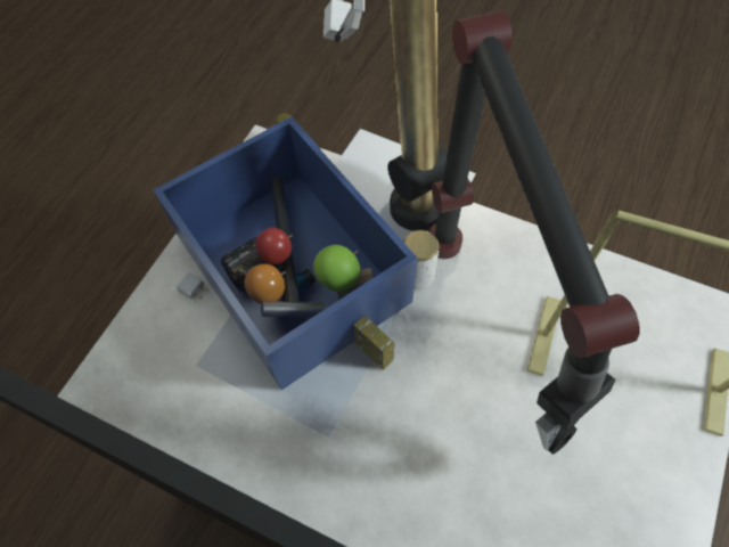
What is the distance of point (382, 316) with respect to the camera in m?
1.13

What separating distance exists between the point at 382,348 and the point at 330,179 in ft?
1.12

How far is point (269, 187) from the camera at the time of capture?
1.29m

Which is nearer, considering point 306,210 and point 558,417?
point 558,417

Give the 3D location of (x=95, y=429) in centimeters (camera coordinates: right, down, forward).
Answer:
(-22.3, 12.9, 50.1)

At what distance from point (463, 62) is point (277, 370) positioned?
1.855ft

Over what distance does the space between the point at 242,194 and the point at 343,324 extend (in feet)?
1.28

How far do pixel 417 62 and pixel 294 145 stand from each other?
1.235 feet

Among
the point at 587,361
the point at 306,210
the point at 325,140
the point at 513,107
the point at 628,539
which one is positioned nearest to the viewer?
the point at 587,361

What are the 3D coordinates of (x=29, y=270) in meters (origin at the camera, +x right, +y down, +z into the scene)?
(-1.242, -0.011, 2.243)

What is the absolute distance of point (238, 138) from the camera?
2532 mm

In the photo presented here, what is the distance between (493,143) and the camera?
8.166ft

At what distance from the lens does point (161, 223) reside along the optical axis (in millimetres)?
2331

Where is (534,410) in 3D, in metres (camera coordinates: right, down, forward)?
(0.300, 0.242, 1.067)

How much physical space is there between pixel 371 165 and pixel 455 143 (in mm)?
420

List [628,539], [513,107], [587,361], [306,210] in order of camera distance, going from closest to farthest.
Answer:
[587,361] → [513,107] → [628,539] → [306,210]

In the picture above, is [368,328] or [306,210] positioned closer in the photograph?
[368,328]

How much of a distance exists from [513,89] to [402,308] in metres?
0.53

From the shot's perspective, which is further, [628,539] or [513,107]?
[628,539]

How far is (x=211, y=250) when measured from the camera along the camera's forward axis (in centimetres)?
124.0

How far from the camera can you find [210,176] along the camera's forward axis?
1.15 m

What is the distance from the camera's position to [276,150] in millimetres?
1217

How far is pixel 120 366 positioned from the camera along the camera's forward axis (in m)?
1.12
